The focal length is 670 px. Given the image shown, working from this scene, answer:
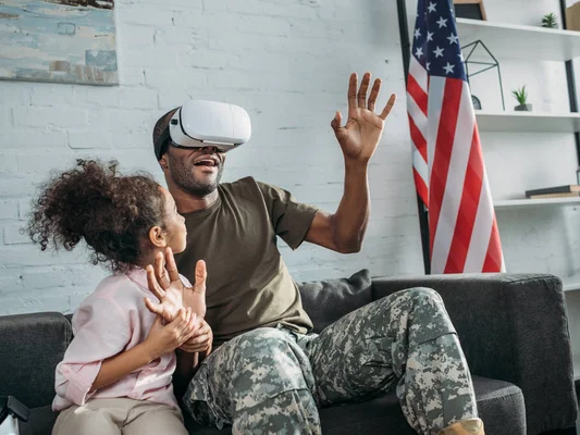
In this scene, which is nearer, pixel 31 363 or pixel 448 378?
pixel 448 378

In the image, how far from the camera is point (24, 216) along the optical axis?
7.13ft

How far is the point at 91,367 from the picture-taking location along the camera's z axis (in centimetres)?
132

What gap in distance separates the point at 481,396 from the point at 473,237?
115 cm

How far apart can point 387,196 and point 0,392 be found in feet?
5.78

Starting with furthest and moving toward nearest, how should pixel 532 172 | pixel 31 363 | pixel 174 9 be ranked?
1. pixel 532 172
2. pixel 174 9
3. pixel 31 363

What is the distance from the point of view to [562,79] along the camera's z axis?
11.1 ft

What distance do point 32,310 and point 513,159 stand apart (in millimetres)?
2251

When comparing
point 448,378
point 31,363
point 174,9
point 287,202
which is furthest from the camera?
point 174,9

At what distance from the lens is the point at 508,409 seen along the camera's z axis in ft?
5.06

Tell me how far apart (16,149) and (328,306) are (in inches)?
45.1

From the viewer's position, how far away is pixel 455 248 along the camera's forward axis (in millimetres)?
2595

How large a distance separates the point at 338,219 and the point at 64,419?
89cm

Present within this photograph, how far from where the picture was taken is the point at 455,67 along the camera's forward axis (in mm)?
2640

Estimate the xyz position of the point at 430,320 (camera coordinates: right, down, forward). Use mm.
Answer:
(283, 207, 1348)

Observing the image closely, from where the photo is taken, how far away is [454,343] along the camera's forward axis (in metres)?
1.32

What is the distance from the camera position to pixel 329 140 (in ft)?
9.03

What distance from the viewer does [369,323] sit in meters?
1.44

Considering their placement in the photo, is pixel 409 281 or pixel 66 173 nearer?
pixel 66 173

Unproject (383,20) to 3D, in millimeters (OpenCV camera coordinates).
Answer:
(409, -864, 2922)

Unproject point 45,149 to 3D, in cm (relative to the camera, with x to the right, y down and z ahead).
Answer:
(-82, -23, 222)

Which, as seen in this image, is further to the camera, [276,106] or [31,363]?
[276,106]

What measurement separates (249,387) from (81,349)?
355 mm
